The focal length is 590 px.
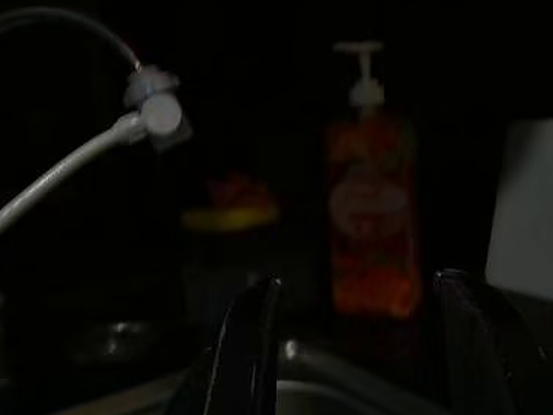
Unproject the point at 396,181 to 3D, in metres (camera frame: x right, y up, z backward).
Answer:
(0.116, 0.025, -0.560)

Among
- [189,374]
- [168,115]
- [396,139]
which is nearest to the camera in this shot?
[189,374]

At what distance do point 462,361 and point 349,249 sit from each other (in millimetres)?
497

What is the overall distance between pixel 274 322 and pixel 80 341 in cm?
51.2

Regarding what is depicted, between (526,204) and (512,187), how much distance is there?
0.026 m

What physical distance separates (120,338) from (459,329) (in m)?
0.512

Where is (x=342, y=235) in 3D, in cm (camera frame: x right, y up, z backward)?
(6.7, -2.7, -58.6)

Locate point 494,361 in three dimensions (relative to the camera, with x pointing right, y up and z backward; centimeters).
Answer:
(2.9, -2.1, -7.7)

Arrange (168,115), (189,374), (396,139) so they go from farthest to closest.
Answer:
(396,139), (168,115), (189,374)

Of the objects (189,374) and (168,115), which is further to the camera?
(168,115)

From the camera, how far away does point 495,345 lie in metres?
0.078

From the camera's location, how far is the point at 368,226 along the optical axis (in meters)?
0.571

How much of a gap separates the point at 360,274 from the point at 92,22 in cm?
33.1

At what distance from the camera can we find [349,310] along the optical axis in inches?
23.33

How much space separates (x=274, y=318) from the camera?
0.090 m

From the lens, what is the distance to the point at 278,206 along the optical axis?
0.600 meters

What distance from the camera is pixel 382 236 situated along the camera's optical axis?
0.568 metres

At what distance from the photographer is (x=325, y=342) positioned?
0.563 metres

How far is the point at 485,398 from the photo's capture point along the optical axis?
0.078 m

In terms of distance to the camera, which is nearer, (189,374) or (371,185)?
(189,374)

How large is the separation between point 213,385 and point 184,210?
542 millimetres

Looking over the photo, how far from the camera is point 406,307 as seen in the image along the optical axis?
22.52 inches
